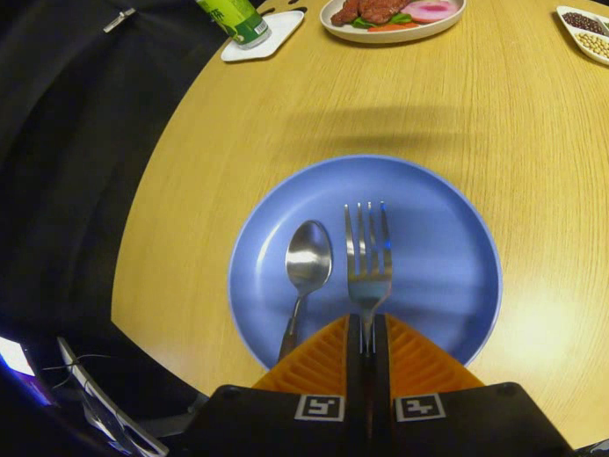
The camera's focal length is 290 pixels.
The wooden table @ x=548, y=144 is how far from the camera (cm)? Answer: 16.9 cm
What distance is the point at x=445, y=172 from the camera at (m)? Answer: 0.213 m
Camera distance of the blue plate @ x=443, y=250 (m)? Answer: 0.193 m
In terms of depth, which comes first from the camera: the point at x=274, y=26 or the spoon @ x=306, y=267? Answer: the spoon @ x=306, y=267
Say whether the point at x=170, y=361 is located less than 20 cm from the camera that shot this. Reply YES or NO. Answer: NO
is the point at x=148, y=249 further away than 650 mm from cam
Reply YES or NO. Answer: NO
